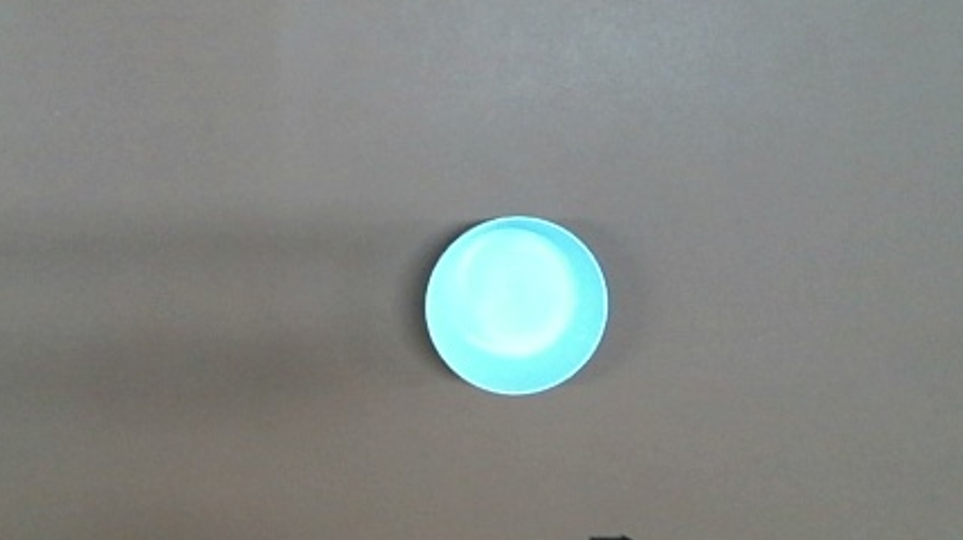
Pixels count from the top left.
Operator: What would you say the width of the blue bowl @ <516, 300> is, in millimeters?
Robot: 122 millimeters
